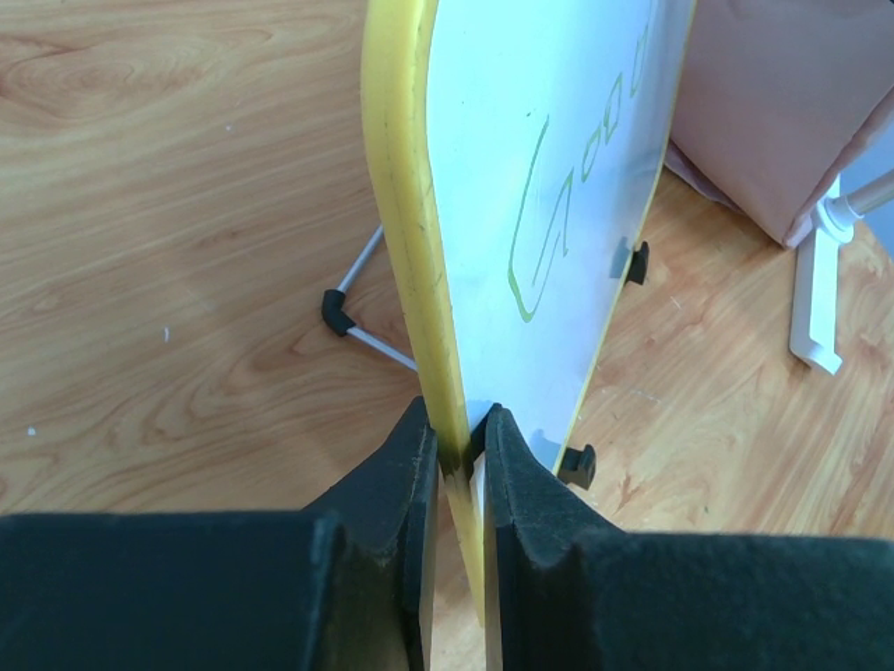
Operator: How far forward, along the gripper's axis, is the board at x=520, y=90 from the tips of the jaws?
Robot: 20 mm
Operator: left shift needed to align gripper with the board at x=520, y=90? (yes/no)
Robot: no
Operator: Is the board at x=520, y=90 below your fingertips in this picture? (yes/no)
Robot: no
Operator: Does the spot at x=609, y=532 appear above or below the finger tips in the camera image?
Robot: below
